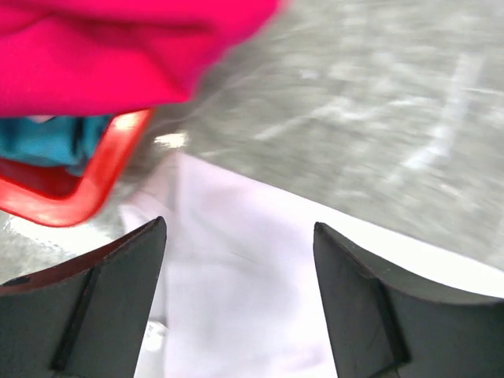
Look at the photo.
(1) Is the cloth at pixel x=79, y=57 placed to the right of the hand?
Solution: No.
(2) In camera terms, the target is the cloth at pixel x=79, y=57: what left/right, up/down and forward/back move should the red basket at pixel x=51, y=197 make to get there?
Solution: Right 0.020 m, up 0.056 m and back 0.014 m.
